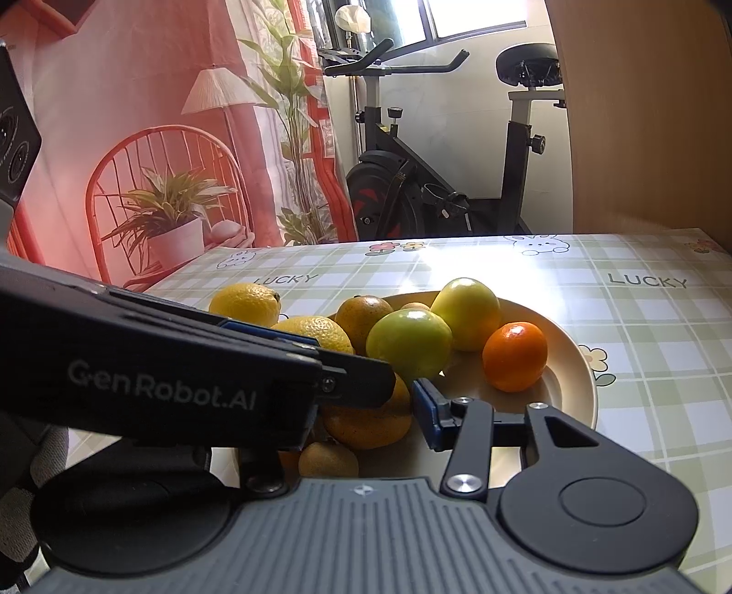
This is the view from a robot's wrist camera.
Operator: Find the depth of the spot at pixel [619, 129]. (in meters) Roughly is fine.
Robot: 0.34
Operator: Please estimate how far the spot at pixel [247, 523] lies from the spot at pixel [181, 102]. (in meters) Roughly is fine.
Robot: 0.84
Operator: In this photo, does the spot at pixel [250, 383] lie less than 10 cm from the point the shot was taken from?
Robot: Yes.
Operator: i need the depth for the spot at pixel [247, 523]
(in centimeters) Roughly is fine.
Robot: 4
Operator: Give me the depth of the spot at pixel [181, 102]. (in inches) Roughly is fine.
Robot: 24
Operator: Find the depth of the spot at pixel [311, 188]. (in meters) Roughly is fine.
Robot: 1.06
